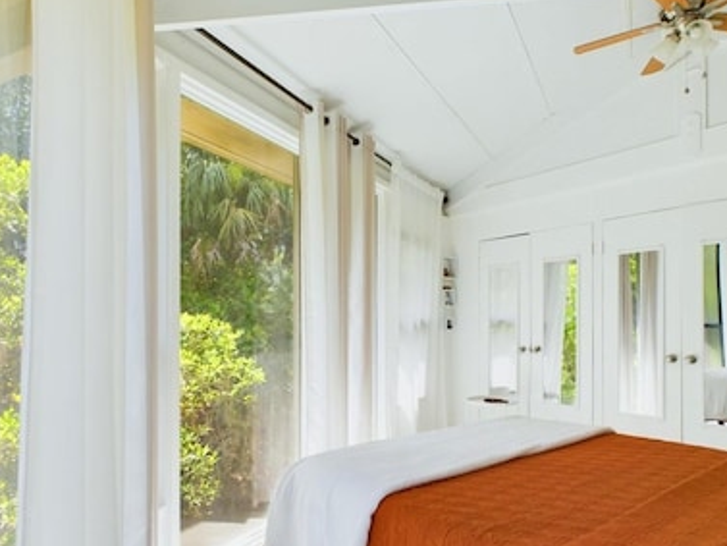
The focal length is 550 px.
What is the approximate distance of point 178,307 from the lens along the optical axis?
6.98 ft

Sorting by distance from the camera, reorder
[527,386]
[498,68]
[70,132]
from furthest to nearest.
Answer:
[527,386]
[498,68]
[70,132]

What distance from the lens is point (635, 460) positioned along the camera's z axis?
6.45 ft

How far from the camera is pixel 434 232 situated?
14.3ft

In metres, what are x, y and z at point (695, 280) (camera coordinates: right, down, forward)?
(1.95, 0.06, 3.30)

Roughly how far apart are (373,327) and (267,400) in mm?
867

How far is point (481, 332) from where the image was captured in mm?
4387

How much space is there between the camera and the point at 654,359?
3431 millimetres

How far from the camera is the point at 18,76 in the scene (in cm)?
101

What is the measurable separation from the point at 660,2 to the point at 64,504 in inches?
104

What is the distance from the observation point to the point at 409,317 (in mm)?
3925

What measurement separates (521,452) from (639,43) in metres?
2.47

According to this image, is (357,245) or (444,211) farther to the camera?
(444,211)

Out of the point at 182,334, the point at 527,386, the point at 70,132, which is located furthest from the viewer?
the point at 527,386

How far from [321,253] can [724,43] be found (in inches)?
103

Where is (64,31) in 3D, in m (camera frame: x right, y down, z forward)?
(-0.52, -0.41, 1.00)

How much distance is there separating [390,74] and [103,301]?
2.30 metres

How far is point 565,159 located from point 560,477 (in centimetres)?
274

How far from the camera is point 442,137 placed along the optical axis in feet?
12.4

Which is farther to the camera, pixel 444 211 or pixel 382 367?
pixel 444 211

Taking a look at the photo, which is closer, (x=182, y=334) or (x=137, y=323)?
(x=137, y=323)

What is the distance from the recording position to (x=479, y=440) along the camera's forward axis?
84.9 inches

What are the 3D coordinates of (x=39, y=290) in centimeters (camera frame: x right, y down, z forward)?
(-54, 3, 91)
